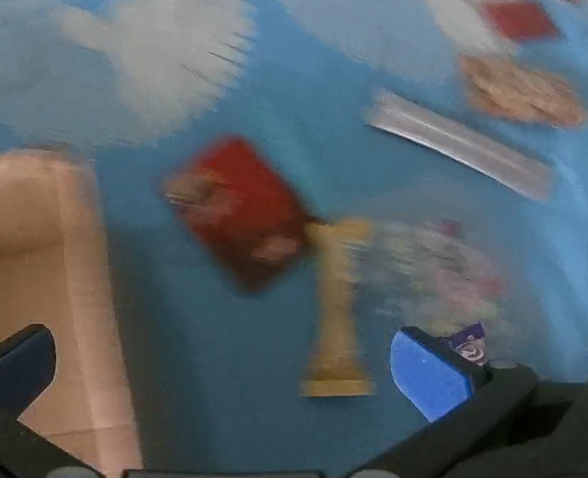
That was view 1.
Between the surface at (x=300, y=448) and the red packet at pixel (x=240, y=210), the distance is 17 centimetres.
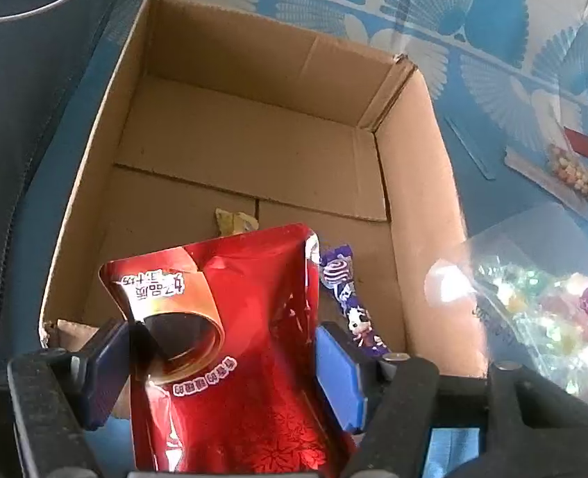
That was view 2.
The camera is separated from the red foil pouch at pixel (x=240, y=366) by 15 centimetres.
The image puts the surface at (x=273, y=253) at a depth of 16 centimetres.
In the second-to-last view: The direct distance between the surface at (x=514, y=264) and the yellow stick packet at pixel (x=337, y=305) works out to 14 centimetres.
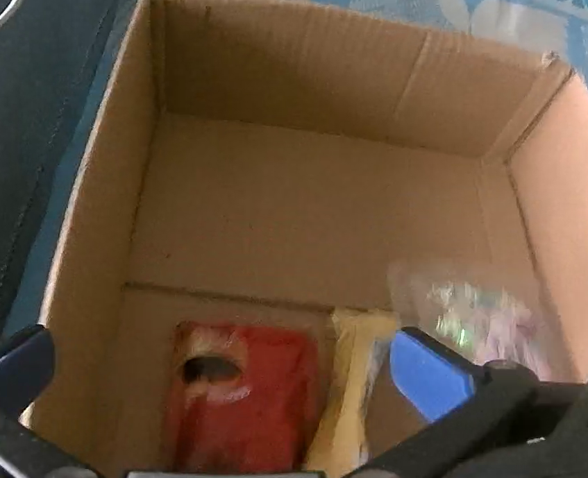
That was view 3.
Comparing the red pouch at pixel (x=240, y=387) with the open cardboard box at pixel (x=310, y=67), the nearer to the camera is the red pouch.
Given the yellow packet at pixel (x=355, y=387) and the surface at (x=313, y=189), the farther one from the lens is the surface at (x=313, y=189).
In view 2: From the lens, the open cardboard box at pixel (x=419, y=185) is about 47 centimetres away.
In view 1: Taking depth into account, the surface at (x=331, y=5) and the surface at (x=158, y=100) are 18 centimetres apart.
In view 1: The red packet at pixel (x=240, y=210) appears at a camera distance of 37 centimetres.
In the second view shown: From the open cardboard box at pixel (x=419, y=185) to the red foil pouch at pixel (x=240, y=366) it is 35 centimetres.
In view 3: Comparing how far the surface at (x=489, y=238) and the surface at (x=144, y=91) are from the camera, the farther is the surface at (x=489, y=238).
